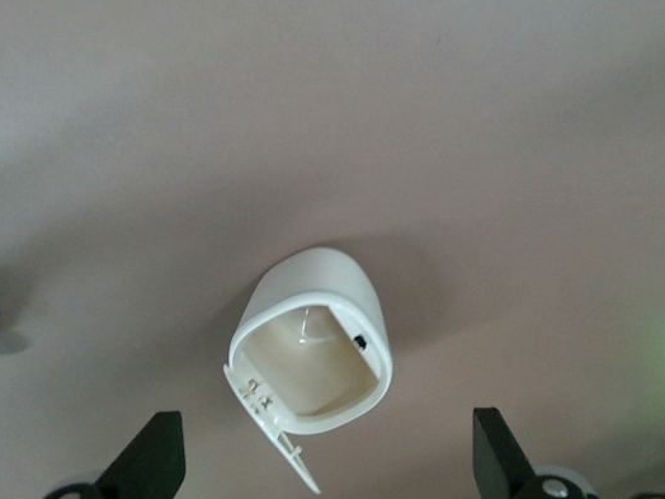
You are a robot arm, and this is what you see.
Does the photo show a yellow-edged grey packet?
no
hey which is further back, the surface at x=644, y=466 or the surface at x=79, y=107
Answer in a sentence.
Checking the surface at x=644, y=466 against the surface at x=79, y=107, the farther from the camera turns out to be the surface at x=644, y=466.
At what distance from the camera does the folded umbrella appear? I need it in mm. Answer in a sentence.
The camera can't see the folded umbrella from here.
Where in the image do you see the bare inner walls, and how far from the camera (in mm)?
x=314, y=357, 529 millimetres
